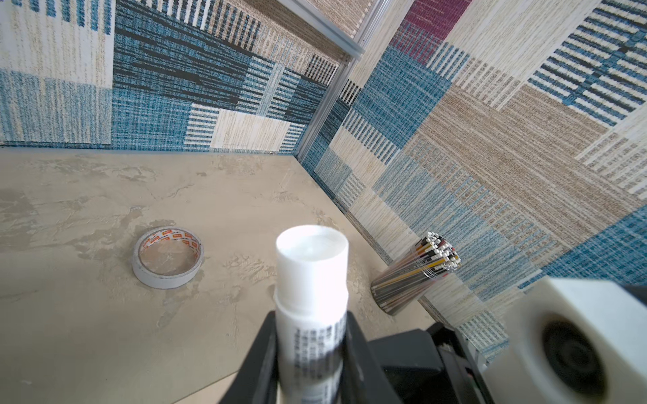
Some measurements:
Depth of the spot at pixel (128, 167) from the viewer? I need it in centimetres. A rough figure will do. approximately 44 centimetres
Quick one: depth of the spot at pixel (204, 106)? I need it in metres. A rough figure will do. approximately 0.55 metres
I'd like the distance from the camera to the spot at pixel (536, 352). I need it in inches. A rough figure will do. approximately 3 inches
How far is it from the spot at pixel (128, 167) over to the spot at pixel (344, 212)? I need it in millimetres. approximately 605 millimetres
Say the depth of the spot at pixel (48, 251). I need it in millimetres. approximately 286 millimetres
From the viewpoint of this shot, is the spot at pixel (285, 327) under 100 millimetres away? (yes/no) yes
